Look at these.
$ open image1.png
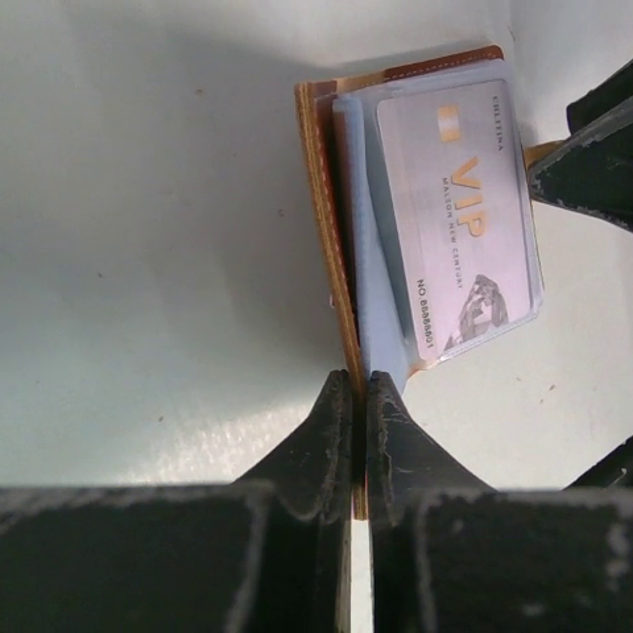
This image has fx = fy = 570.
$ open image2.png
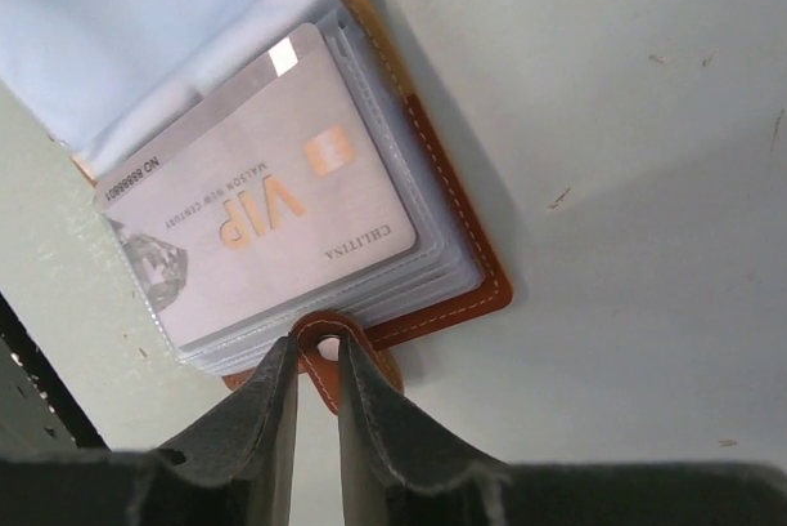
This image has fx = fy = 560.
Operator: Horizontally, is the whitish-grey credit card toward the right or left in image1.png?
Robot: right
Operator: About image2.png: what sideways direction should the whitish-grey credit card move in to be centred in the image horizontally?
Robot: right
